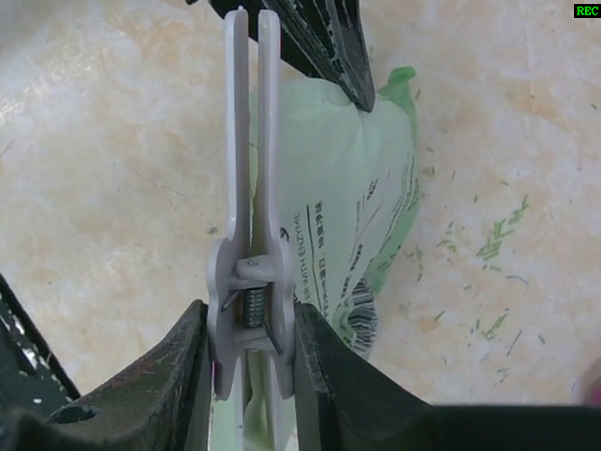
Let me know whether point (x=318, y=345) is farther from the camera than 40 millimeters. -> Yep.
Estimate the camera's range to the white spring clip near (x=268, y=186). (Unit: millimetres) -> 149 millimeters.
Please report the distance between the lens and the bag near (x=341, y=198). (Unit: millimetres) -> 225 millimeters.
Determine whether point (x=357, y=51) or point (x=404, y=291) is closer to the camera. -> Point (x=357, y=51).
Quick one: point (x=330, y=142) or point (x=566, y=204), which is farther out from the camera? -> Point (x=566, y=204).
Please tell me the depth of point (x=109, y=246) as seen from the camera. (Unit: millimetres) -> 423 millimeters.
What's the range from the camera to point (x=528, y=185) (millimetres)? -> 457 millimeters.
